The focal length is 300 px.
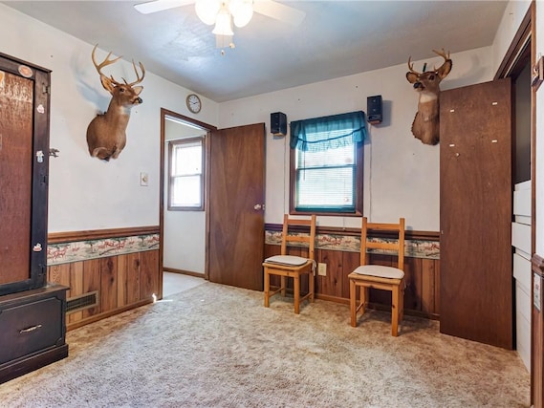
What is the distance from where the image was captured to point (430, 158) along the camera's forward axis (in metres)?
2.99

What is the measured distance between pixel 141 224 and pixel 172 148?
2.08 m

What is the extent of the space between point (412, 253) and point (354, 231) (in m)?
0.60

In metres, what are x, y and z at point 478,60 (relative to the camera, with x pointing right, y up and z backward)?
(1.88, 1.31, -2.83)

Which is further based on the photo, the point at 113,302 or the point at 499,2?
the point at 113,302

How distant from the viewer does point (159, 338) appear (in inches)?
93.2

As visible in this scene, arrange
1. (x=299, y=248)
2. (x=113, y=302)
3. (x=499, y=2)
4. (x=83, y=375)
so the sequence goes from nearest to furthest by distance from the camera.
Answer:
(x=83, y=375)
(x=499, y=2)
(x=113, y=302)
(x=299, y=248)

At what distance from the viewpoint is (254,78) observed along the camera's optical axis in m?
3.44

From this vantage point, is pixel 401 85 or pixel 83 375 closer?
pixel 83 375

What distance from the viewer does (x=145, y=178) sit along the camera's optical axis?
10.5 feet

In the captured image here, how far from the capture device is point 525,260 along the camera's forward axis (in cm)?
201

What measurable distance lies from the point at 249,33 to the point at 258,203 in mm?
1945

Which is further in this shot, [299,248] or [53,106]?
[299,248]

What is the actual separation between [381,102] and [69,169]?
3043 millimetres

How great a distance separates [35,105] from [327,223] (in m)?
2.82

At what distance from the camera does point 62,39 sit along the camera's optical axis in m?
2.47

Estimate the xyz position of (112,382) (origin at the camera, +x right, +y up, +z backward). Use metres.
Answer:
(-0.96, -1.07, -1.76)

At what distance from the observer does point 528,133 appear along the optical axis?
7.79ft

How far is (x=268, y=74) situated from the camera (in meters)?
3.32

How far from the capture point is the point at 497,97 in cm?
238

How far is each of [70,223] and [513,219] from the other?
351 centimetres

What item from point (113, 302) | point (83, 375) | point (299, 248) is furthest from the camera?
point (299, 248)

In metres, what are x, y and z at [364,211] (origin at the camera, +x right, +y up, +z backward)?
(0.99, -0.08, -3.28)
